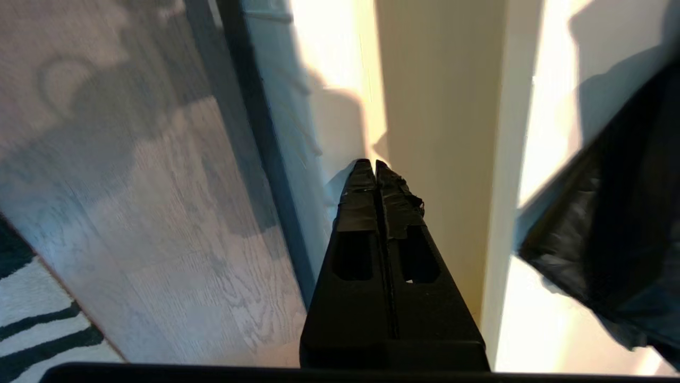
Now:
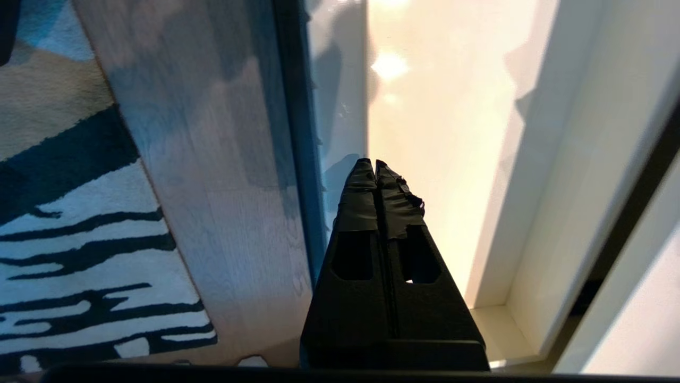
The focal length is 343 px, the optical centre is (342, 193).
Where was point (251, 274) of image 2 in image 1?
[197, 345]
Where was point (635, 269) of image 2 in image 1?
[494, 302]
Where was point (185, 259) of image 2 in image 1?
[118, 347]
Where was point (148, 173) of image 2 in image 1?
[51, 269]
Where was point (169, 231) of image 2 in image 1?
[91, 323]
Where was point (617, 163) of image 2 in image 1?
[463, 196]
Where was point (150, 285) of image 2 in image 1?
out of view
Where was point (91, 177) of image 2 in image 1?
out of view
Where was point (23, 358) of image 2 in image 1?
out of view
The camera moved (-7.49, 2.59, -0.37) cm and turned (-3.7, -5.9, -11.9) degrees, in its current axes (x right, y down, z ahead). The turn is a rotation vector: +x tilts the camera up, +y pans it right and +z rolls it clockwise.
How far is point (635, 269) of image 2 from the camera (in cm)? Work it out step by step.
In image 1: (494, 302)
Lens distortion: small
Without the rotation = (494, 302) rotated by (3.7, 5.9, 11.9) degrees = (509, 316)
Parallax in x = 509 - 635 = -126 px
Pixels from centre = 509 - 342 = 167 px
Depth = (focal length * move right - pixels from centre * move ahead) / parallax = (343 * (-7.49) - 167 * (-0.37)) / (-126) = (-2569.07 - (-61.79)) / (-126) = -2507.28 / (-126) = 19.9 cm
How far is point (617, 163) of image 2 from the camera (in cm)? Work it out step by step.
In image 1: (463, 196)
Lens distortion: small
Without the rotation = (463, 196) rotated by (3.7, 5.9, 11.9) degrees = (503, 203)
Parallax in x = 503 - 617 = -114 px
Pixels from centre = 503 - 342 = 161 px
Depth = (focal length * move right - pixels from centre * move ahead) / parallax = (343 * (-7.49) - 161 * (-0.37)) / (-114) = (-2569.07 - (-59.57)) / (-114) = -2509.5 / (-114) = 22.0 cm
